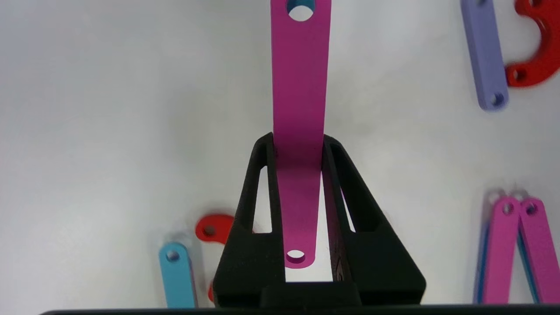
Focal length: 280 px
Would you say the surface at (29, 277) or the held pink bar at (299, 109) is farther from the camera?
the surface at (29, 277)
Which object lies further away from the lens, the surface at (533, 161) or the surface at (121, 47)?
the surface at (533, 161)
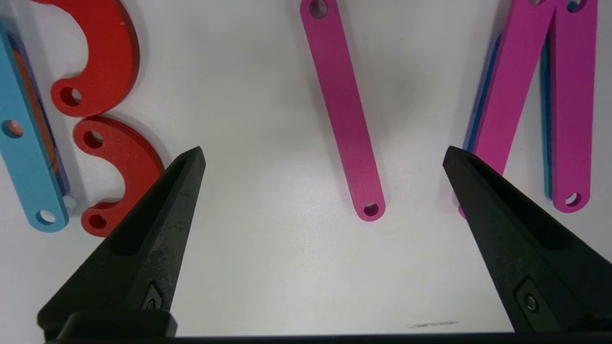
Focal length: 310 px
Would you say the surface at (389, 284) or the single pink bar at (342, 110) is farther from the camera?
the surface at (389, 284)
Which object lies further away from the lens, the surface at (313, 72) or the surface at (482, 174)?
the surface at (313, 72)
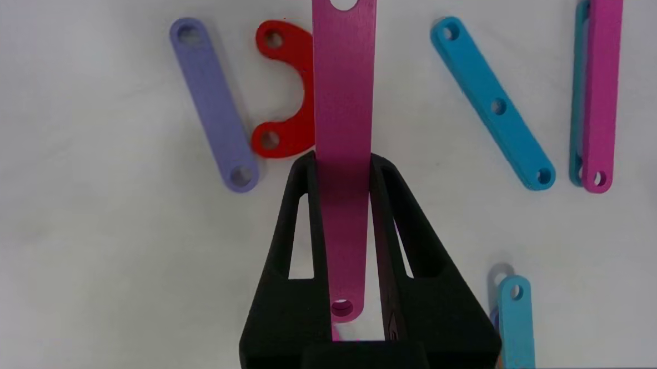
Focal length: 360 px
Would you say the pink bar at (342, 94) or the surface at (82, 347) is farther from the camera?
the surface at (82, 347)
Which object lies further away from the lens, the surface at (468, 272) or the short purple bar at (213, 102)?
the surface at (468, 272)
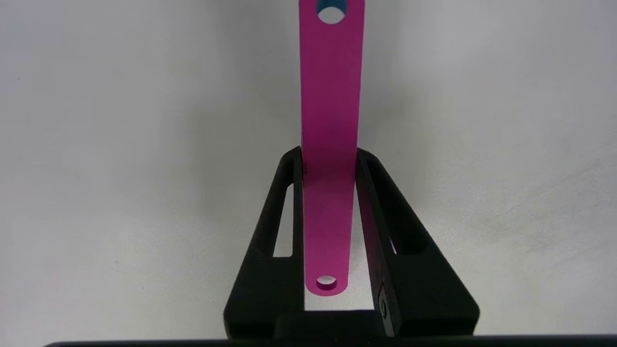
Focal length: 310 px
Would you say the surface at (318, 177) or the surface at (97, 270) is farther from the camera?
the surface at (97, 270)
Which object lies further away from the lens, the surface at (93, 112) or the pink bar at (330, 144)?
the surface at (93, 112)
